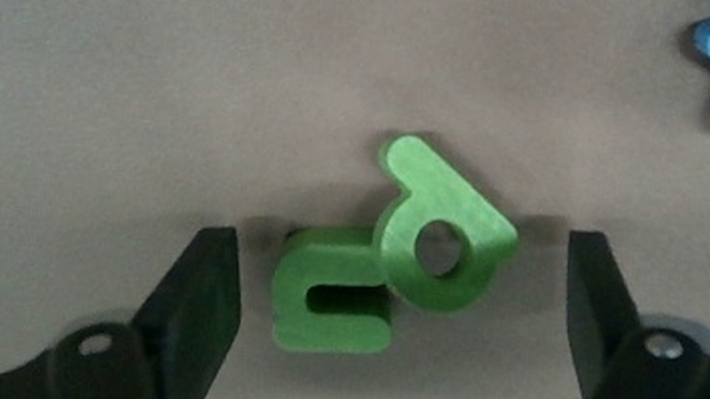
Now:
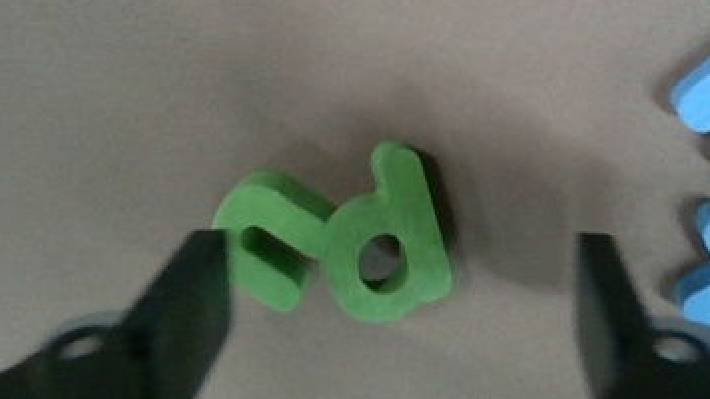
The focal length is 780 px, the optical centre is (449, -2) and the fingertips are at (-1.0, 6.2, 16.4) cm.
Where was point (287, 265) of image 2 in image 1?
[361, 305]
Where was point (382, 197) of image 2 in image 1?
[408, 192]
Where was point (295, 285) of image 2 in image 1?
[381, 320]
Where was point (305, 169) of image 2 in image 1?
[331, 209]
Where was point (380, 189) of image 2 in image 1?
[402, 186]
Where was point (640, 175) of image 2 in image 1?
[625, 37]
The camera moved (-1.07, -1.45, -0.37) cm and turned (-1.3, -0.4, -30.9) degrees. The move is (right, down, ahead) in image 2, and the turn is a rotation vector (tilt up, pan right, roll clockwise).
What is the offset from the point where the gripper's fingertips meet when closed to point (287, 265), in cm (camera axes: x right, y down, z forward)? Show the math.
Same point in image 1: (361, 305)
Lens distortion: small
Without the rotation = (361, 305) rotated by (1.3, 0.4, 30.9) degrees = (228, 199)
Parallax in y = 199 − 265 = -66 px
Pixels from centre = 199 − (-2) = 201 px
Depth = (focal length × move down − pixels from centre × move ahead) / parallax = (780 × (-1.45) − 201 × (-0.37)) / (-66) = (-1131 − (-74.37)) / (-66) = -1056.63 / (-66) = 16.0 cm
Right of the camera = (x − centre x) × depth / focal length = (287 − 449) × 16.0 / 780 = -3.3 cm
Down from the camera = (y − centre y) × depth / focal length = (265 − (-2)) × 16.0 / 780 = 5.5 cm
From the fingertips = (right, down, depth) − fingertips = (-3.3, 5.5, 16.0) − (-1.0, 6.2, 16.4) = (-2.3, -0.7, -0.4) cm
Would the fingertips close on that exact spot? maybe
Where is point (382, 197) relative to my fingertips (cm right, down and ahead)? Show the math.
Same point in image 1: (408, 192)
Lens distortion: small
Without the rotation = (408, 192) rotated by (1.3, 0.4, 30.9) degrees = (325, 127)
Parallax in y = 127 − 197 = -70 px
Pixels from centre = 127 − (-2) = 129 px
Depth = (focal length × move down − pixels from centre × move ahead) / parallax = (780 × (-1.45) − 129 × (-0.37)) / (-70) = (-1131 − (-47.73)) / (-70) = -1083.27 / (-70) = 15.5 cm
Right of the camera = (x − centre x) × depth / focal length = (382 − 449) × 15.5 / 780 = -1.3 cm
Down from the camera = (y − centre y) × depth / focal length = (197 − (-2)) × 15.5 / 780 = 4.0 cm
From the fingertips = (right, down, depth) − fingertips = (-1.3, 4.0, 15.5) − (-1.0, 6.2, 16.4) = (-0.3, -2.2, -0.9) cm
Would the fingertips close on that exact spot? no
